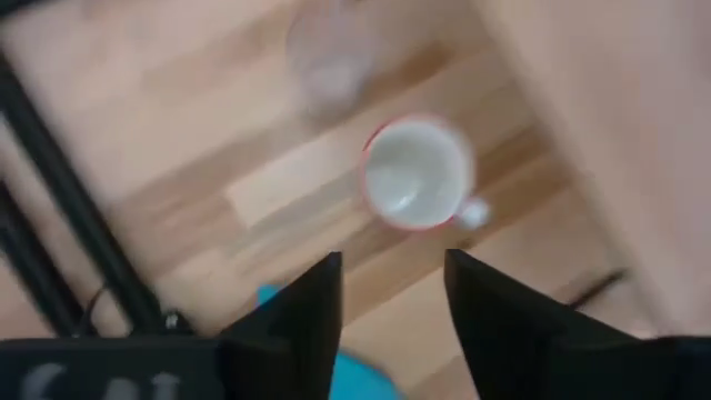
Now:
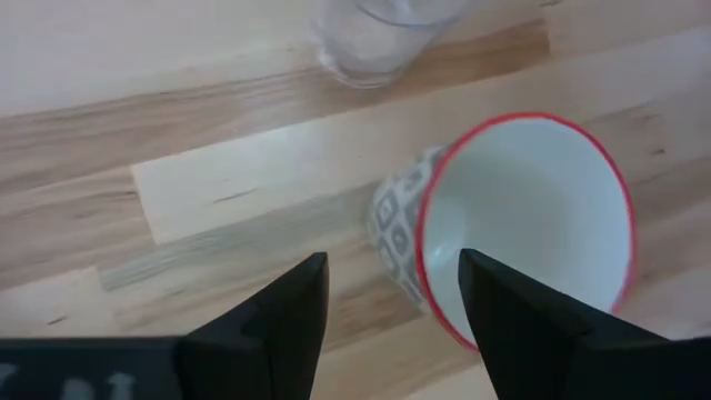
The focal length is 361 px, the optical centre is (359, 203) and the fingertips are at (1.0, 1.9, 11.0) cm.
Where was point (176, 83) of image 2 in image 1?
[234, 138]
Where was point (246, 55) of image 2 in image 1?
[267, 113]
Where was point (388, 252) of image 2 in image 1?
[373, 204]
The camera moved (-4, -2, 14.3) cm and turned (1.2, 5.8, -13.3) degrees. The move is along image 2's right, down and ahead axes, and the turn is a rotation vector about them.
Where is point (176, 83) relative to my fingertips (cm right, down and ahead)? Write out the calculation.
Match in image 1: (234, 138)
Lens distortion: small, but the parallax is too slight for a reliable depth
Estimated depth ~ 18.8 cm
Right of the camera = (x - centre x) * depth / focal length = (176 - 359) * 18.8 / 361 = -9.5 cm
Down from the camera = (y - centre y) * depth / focal length = (83 - 203) * 18.8 / 361 = -6.2 cm
Offset = (right, down, depth) - fingertips = (-9.5, -6.2, 18.8) - (1.0, 1.9, 11.0) = (-10.5, -8.1, 7.8) cm
Would the fingertips close on that exact spot? no
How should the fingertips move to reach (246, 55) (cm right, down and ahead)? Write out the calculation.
Match in image 1: (267, 113)
Lens distortion: small
Corrected for the turn = (267, 113) rotated by (-1.2, -5.8, 13.3) degrees = (251, 95)
Shift in y = 95 - 55 = 40 px
Pixels from centre = 95 - 203 = -108 px
Depth = (focal length * move down - pixels from centre * move ahead) / shift = (361 * (-2) - (-108) * 14.3) / 40 = (-722 - (-1544.4)) / 40 = 822.4 / 40 = 20.6 cm
Right of the camera = (x - centre x) * depth / focal length = (246 - 359) * 20.6 / 361 = -6.4 cm
Down from the camera = (y - centre y) * depth / focal length = (55 - 203) * 20.6 / 361 = -8.4 cm
Offset = (right, down, depth) - fingertips = (-6.4, -8.4, 20.6) - (1.0, 1.9, 11.0) = (-7.4, -10.3, 9.6) cm
Would the fingertips close on that exact spot? no
